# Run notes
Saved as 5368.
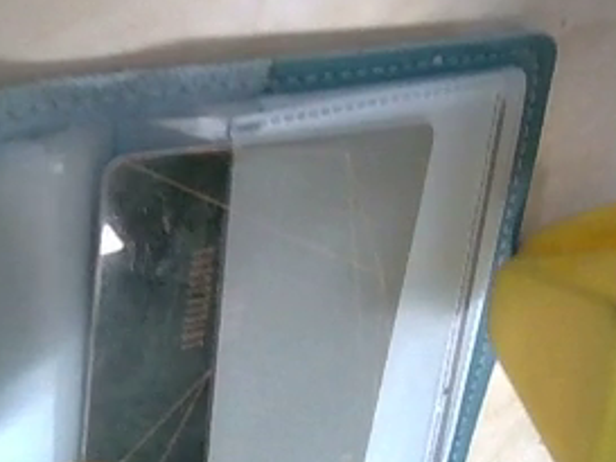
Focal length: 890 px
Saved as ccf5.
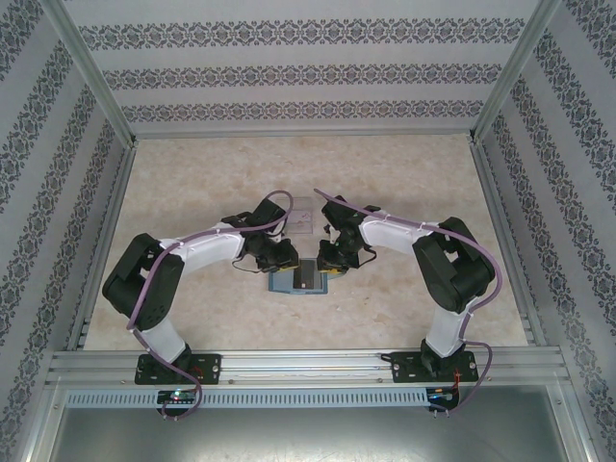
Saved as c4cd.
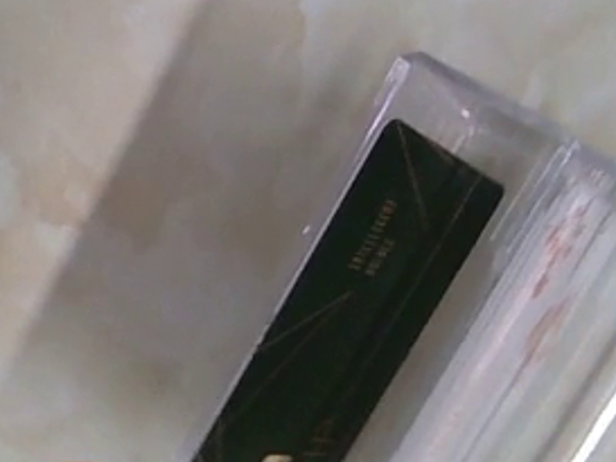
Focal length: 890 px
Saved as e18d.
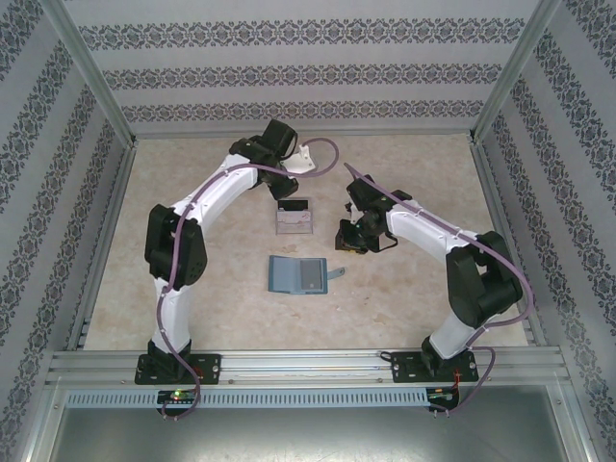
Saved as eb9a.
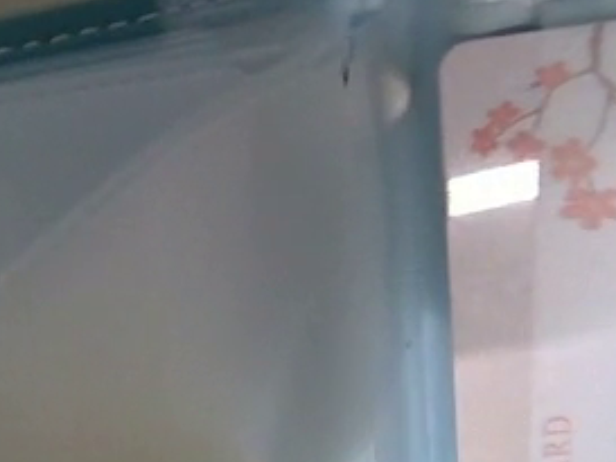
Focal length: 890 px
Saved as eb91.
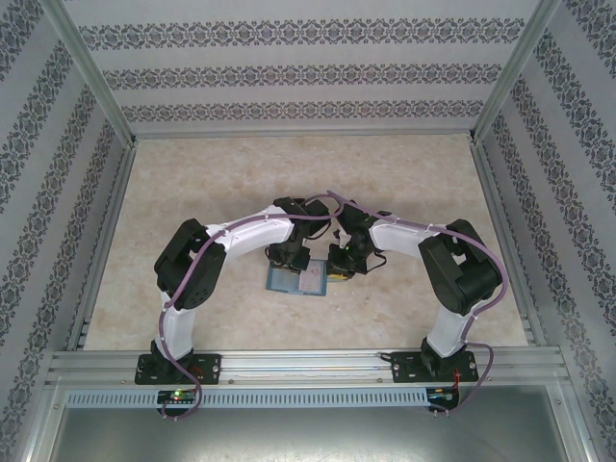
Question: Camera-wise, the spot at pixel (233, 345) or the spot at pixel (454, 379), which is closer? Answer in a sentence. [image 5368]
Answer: Weighing the spot at pixel (233, 345) against the spot at pixel (454, 379) for camera distance, the nearer is the spot at pixel (233, 345).

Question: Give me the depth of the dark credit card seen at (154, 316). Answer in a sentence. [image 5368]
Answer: The distance between the lens and the dark credit card seen at (154, 316) is 4.4 inches.

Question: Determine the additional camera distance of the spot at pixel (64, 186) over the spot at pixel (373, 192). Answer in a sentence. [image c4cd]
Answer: The range offset of the spot at pixel (64, 186) beyond the spot at pixel (373, 192) is 2.5 inches.

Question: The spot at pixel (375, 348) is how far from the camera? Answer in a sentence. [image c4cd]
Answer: Along the camera's viewing axis, the spot at pixel (375, 348) is 7.4 inches out.

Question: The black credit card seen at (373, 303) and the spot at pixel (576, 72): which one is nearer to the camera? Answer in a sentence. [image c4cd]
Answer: Between the black credit card seen at (373, 303) and the spot at pixel (576, 72), the one that comes first in depth is the black credit card seen at (373, 303).

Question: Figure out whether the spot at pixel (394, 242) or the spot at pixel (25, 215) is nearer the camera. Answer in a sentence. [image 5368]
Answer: Out of the spot at pixel (25, 215) and the spot at pixel (394, 242), closest to the camera is the spot at pixel (25, 215).

